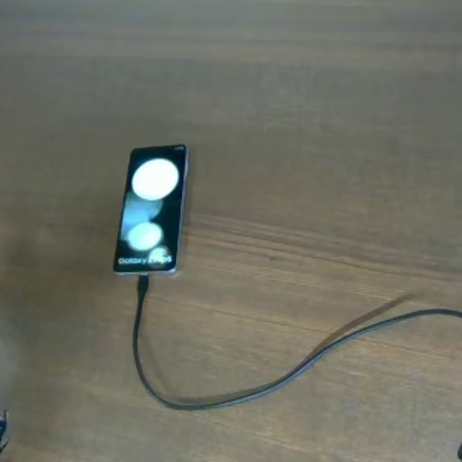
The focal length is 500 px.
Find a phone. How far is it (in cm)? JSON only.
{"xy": [152, 224], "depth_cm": 55.8}
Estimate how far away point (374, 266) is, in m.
0.496
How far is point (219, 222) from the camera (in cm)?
55.0
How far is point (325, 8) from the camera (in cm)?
68.5
